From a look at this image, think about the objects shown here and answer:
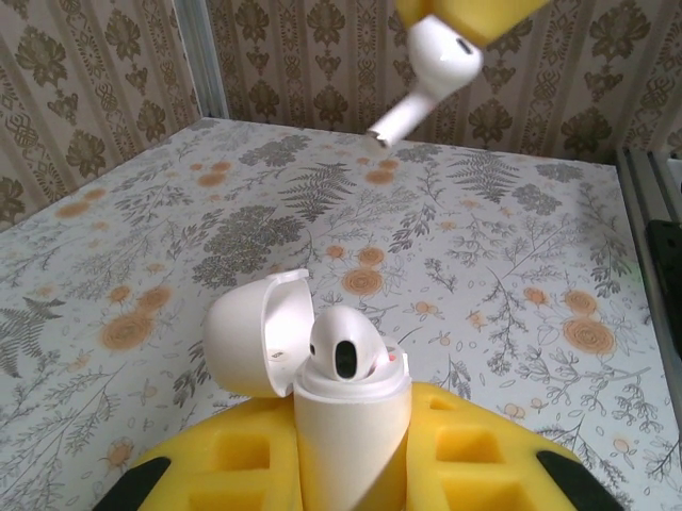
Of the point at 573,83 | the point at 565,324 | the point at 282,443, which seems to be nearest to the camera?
the point at 282,443

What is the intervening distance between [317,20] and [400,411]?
740 mm

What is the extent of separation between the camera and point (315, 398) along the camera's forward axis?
0.066m

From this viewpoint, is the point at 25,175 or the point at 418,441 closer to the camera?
the point at 418,441

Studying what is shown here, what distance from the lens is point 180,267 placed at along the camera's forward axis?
1.437 feet

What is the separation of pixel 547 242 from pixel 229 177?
0.424 metres

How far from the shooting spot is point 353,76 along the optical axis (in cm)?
71.0

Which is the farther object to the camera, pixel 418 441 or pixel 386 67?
pixel 386 67

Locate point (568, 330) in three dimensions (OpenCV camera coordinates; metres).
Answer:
(0.190, 0.063, 0.351)

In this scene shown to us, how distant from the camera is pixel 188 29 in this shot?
0.747 metres

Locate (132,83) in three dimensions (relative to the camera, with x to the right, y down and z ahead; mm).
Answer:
(-350, -285, 679)

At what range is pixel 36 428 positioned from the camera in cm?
29.8

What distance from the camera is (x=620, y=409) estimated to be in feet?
0.961

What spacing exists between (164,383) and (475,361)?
0.810 feet

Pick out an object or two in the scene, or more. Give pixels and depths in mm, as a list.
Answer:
- white earbud [431,64]: 82 mm
- white charging case [352,437]: 64 mm

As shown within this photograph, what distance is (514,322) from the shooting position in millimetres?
361

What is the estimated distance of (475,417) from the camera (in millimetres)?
72

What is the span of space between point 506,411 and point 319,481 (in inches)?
10.61
